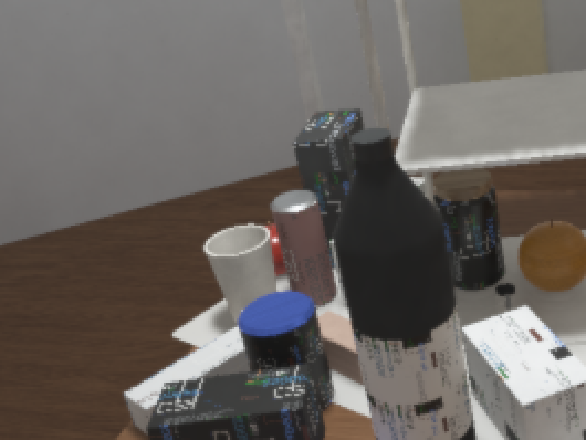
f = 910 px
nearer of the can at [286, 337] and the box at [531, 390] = the box
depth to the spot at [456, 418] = 75.6 cm
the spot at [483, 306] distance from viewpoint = 99.8 cm
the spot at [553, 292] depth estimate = 98.9 cm
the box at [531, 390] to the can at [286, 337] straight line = 23.6 cm
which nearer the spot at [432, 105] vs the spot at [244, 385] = the spot at [244, 385]
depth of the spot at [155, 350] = 287.2 cm
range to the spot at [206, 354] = 97.1 cm
